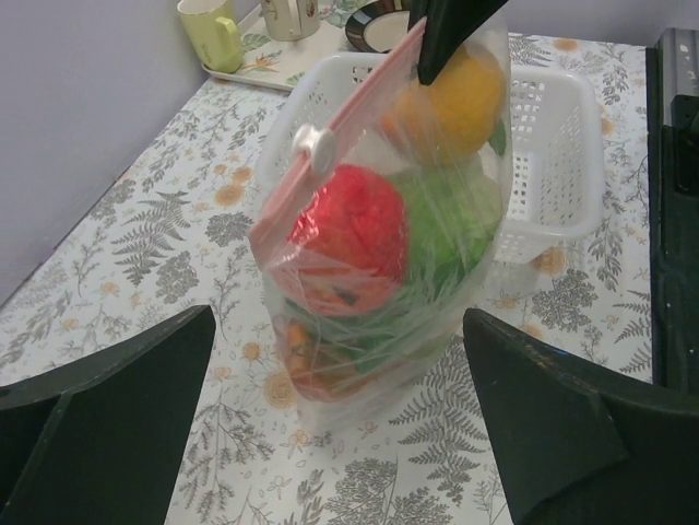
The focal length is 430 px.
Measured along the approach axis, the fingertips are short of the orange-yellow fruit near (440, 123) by 0.114 m.
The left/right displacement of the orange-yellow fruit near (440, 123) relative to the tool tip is 0.052 m right.
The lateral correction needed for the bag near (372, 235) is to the right.
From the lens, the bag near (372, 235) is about 0.169 m away.
